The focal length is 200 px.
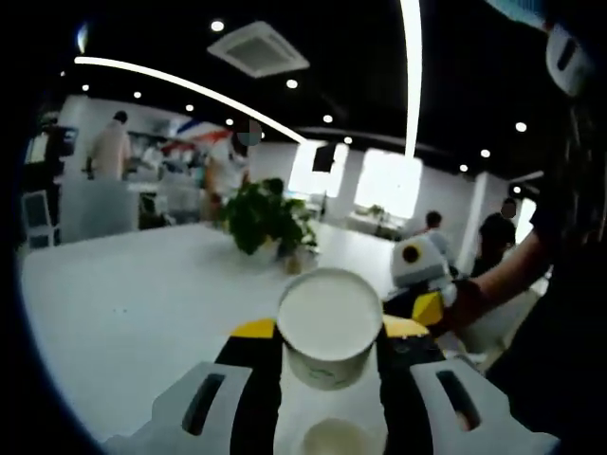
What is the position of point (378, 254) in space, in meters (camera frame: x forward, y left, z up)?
(1.342, -0.372, -0.142)

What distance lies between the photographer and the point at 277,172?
5730 millimetres

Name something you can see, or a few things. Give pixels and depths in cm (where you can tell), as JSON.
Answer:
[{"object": "potted plant", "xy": [266, 217], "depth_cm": 67.0}, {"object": "white paper cup", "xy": [328, 334], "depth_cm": 8.5}, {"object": "white table", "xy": [123, 303]}]

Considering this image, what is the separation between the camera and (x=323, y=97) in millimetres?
3223

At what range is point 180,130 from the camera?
3.57 metres

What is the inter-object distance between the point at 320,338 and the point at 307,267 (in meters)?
0.72

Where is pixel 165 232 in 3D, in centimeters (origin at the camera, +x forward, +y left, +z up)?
(80.3, 81.7, 0.5)

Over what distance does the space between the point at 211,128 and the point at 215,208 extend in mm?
4885

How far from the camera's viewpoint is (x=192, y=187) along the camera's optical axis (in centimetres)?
221.9

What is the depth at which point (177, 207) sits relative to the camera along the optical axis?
2.05 metres

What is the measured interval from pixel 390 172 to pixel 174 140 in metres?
5.63

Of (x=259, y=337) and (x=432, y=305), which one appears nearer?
(x=259, y=337)

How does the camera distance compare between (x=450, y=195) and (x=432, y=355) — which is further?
(x=450, y=195)

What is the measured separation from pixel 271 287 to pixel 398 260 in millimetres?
479

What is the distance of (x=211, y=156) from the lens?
117.8cm

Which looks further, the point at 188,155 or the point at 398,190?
the point at 398,190

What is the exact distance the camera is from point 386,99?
9.185ft

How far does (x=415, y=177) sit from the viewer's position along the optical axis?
489.3 cm
